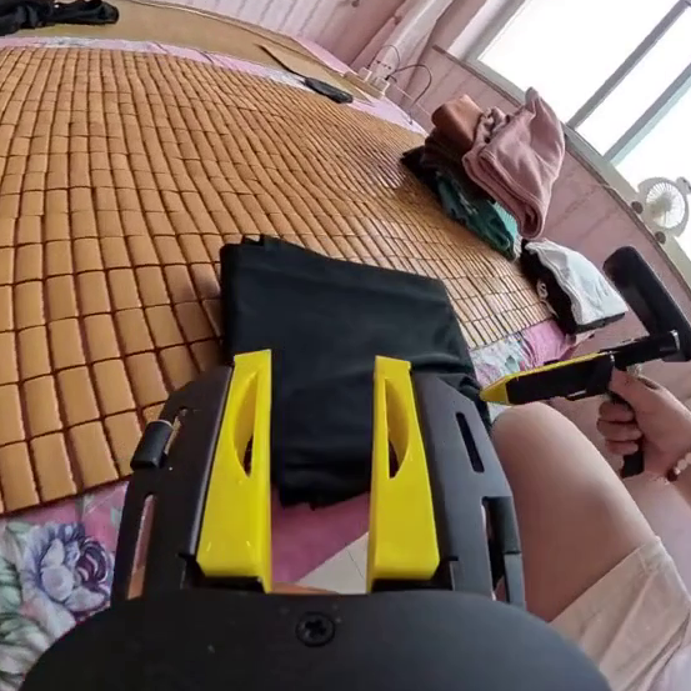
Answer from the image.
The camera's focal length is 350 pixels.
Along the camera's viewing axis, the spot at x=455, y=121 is 68.4 cm out.
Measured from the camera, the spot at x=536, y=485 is 34.0 cm away.
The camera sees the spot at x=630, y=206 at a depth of 125.5 cm.
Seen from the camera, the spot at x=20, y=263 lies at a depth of 20.3 cm.
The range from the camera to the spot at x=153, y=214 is 31.3 cm.
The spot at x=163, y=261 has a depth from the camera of 28.5 cm.
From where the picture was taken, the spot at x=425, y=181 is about 82.2 cm away.
